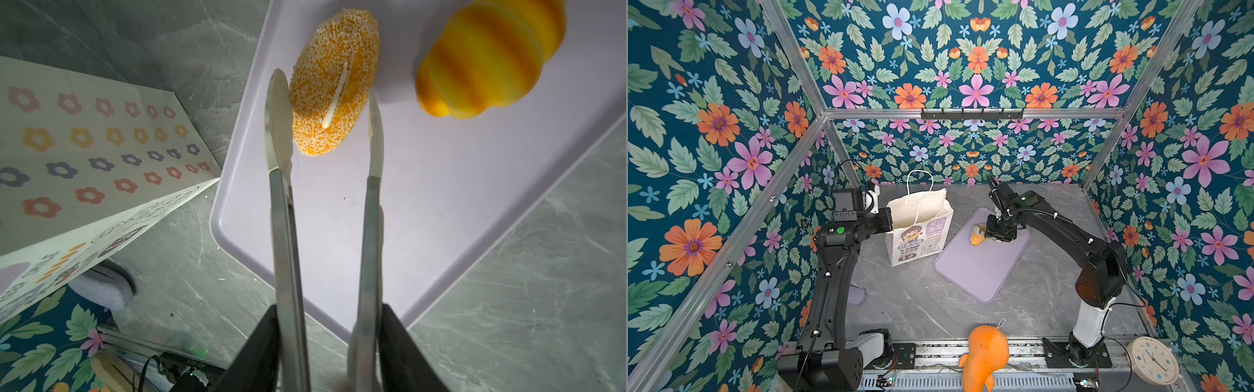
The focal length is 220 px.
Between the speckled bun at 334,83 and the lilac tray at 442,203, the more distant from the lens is the lilac tray.
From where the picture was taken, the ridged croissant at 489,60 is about 12.2 cm away.
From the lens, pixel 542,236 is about 17.8 cm away.
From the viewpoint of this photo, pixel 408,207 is 21.1 cm away.
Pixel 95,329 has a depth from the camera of 57.7 cm.
